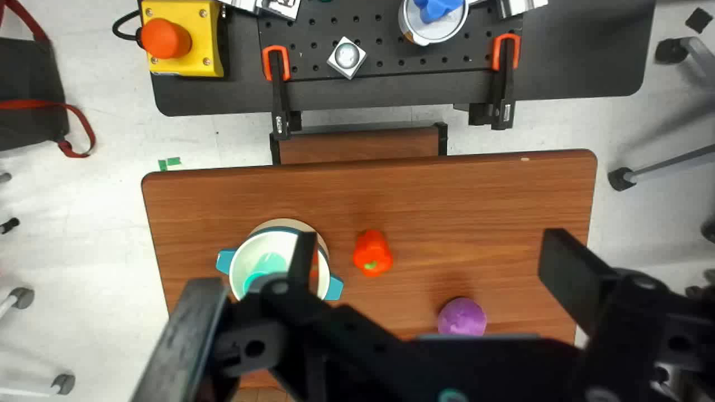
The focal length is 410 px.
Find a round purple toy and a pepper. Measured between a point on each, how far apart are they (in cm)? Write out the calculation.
Round purple toy: at (462, 317), depth ≈ 55.3 cm
Pepper: at (371, 255), depth ≈ 50.8 cm
Offset in the image plane ≈ 15.3 cm
Depth offset = 55.3 - 50.8 = 4.5 cm
Straight-line distance = √(offset in the image plane² + depth offset²) = √(15.3² + 4.5²) = 15.9 cm
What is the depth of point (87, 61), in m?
1.25
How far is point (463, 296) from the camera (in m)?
0.60
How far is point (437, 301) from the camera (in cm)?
60.2
